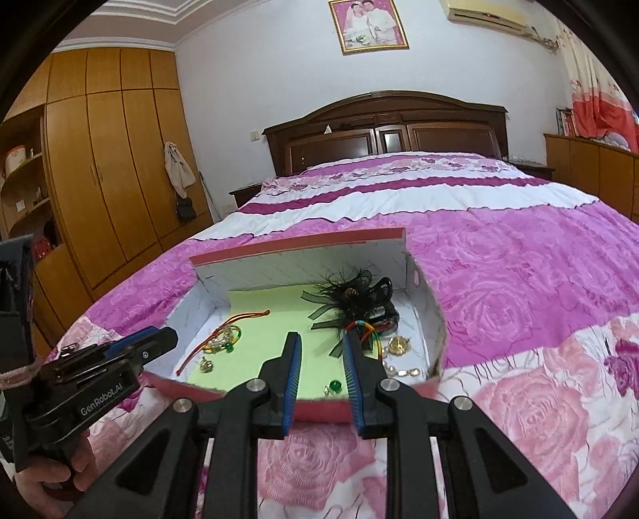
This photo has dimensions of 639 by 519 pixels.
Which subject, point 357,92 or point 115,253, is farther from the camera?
point 357,92

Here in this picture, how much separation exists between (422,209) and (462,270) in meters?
0.293

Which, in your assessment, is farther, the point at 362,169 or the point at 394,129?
the point at 394,129

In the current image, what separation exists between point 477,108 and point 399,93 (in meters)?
0.644

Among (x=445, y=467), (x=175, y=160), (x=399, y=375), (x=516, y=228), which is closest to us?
(x=445, y=467)

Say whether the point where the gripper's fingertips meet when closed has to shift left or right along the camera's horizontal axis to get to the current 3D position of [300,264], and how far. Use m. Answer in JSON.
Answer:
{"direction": "left", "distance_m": 0.024}

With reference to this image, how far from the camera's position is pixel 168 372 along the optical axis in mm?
225

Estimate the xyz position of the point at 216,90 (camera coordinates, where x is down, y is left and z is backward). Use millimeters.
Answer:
(-1789, 995, -1673)

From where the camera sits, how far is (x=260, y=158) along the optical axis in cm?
198.6

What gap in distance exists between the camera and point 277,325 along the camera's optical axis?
275 mm

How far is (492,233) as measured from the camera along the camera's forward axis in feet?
1.102

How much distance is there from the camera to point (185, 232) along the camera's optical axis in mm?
2042

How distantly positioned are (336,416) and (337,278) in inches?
6.30

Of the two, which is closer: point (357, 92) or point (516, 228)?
point (516, 228)

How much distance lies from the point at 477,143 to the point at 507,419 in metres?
1.983

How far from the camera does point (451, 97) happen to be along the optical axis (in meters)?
1.323

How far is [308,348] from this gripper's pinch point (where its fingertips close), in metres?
0.110

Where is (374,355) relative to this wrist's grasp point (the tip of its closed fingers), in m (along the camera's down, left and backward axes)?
(0.032, -0.046, -0.076)

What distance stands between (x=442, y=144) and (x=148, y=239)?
7.989 ft

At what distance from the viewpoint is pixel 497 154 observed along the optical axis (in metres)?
1.337

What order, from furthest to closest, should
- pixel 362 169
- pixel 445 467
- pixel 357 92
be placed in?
pixel 357 92 → pixel 362 169 → pixel 445 467

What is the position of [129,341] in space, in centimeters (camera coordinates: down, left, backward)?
(5.1, 15.3, -14.7)

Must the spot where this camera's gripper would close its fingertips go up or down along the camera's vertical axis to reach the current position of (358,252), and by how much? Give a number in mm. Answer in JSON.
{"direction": "up", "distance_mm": 62}

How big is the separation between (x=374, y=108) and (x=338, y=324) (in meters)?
1.905

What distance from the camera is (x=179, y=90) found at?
1668mm

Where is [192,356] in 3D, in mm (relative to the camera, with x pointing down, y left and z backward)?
(93, 151, -250)

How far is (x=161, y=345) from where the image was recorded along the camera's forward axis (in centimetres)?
15.3
